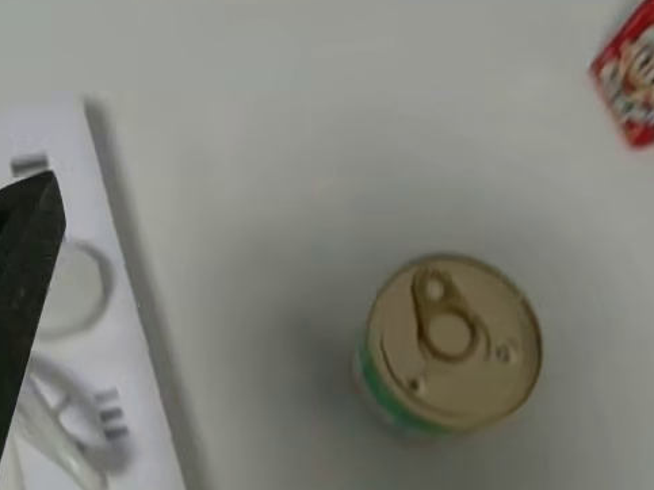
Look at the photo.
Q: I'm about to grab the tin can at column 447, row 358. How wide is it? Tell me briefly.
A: About 6.8 cm.
